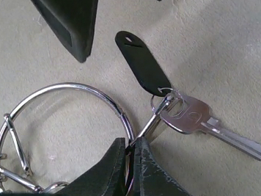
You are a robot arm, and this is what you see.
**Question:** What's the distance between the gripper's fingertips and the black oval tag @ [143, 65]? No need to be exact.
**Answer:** 2 inches

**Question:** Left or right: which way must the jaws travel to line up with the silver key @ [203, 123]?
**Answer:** Right

